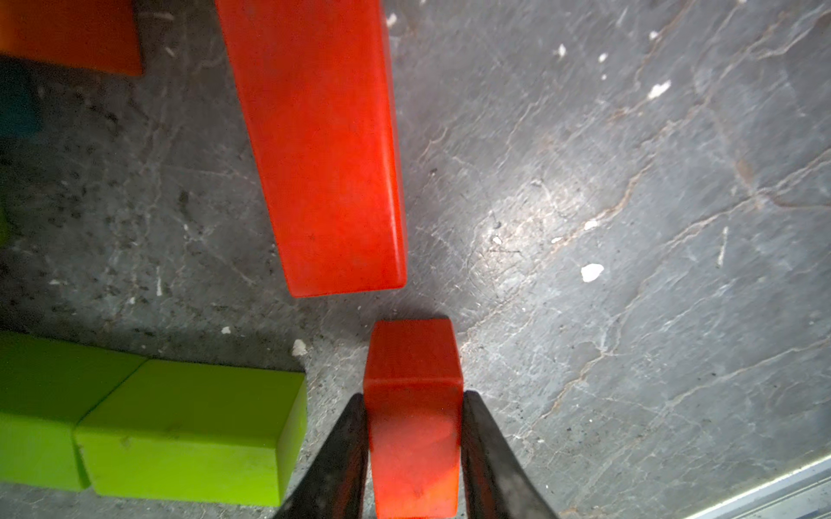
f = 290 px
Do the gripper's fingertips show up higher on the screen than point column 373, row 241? No.
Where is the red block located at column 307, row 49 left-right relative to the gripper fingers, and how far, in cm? 2.0 cm to the left, approximately.
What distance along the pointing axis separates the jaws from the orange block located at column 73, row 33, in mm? 13 mm in the pointing direction.
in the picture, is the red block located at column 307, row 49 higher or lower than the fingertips The red block located at column 307, row 49 is higher in the picture.
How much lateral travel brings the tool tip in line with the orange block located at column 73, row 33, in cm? Just about 7.3 cm to the left.
